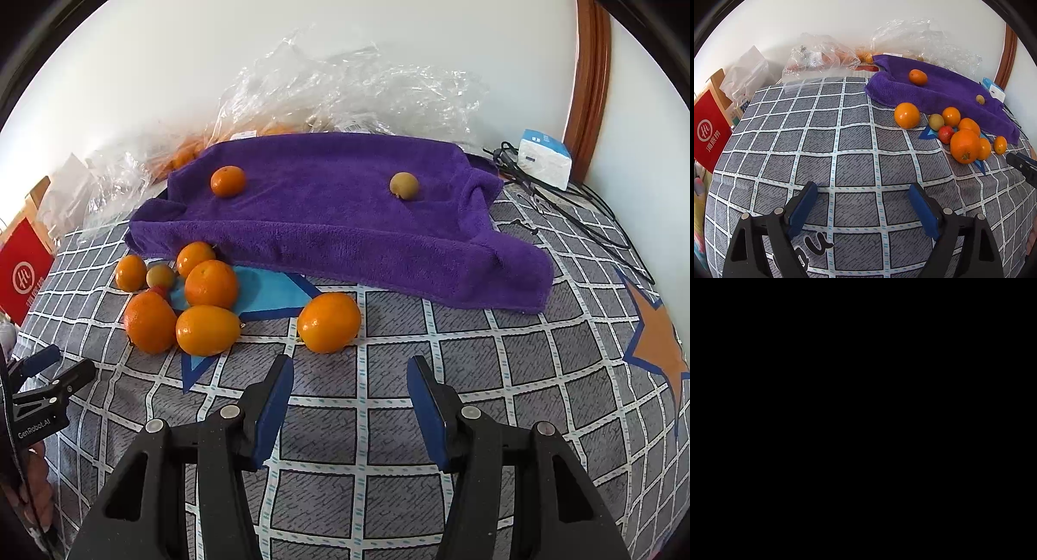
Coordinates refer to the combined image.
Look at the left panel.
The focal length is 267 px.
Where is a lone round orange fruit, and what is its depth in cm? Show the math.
Pixel: (329, 322)
Endpoints: (306, 346), (354, 299)
Size in pixels = √((354 - 306)² + (346 - 299)²) = 67 px
Real size ≈ 3.6 cm
Distance = focal length × real size / size in pixels = 267 × 3.6 / 67 = 14.3 cm
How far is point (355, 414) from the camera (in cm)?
12.5
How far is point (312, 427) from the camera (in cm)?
12.0
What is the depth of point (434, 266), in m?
0.156
